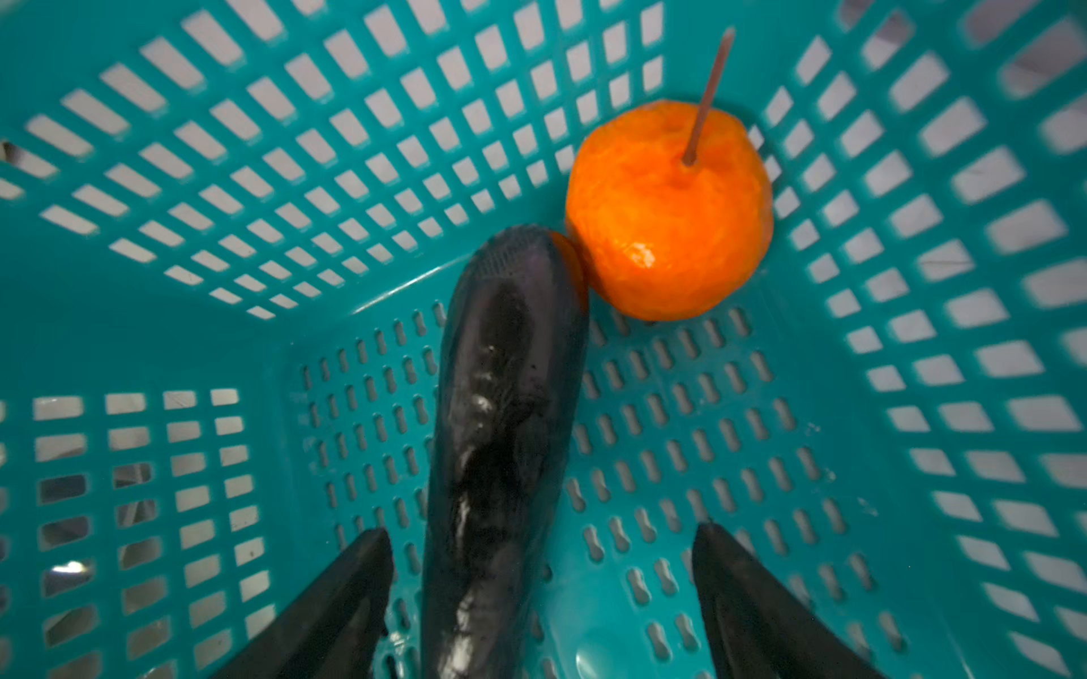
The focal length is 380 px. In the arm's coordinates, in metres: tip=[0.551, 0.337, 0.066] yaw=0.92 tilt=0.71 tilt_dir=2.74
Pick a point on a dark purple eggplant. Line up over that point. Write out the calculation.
Dark purple eggplant: at (505, 411)
Going straight down, the gripper lands at: (539, 536)
Gap right in the image ≈ -0.006 m
Gap up in the image ≈ 0.031 m
Image right, in the arm's axes = (cos(yaw), sin(yaw)) = (cos(0.92), sin(0.92)) = (0.606, 0.796)
Image up, in the arm's axes = (-sin(yaw), cos(yaw)) = (-0.796, 0.606)
Move = gap right · image right + gap up · image up = -0.006 · (0.606, 0.796) + 0.031 · (-0.796, 0.606) = (-0.028, 0.014) m
Goal = tip + move = (0.551, 0.337) + (-0.028, 0.014) = (0.523, 0.351) m
Distance to move = √((-0.028)² + 0.014²) = 0.031 m
Lined up to begin with (within 0.02 m)? 0.031 ≥ 0.02, so no
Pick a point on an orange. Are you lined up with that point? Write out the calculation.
Orange: at (666, 210)
Going straight down, the gripper lands at: (539, 536)
Gap right in the image ≈ 0.037 m
Gap up in the image ≈ 0.077 m
Image right, in the arm's axes = (cos(yaw), sin(yaw)) = (cos(0.92), sin(0.92)) = (0.606, 0.796)
Image up, in the arm's axes = (-sin(yaw), cos(yaw)) = (-0.796, 0.606)
Move = gap right · image right + gap up · image up = 0.037 · (0.606, 0.796) + 0.077 · (-0.796, 0.606) = (-0.039, 0.076) m
Goal = tip + move = (0.551, 0.337) + (-0.039, 0.076) = (0.512, 0.413) m
Distance to move = √((-0.039)² + 0.076²) = 0.085 m
Lined up (within 0.02 m)? 0.085 ≥ 0.02, so no
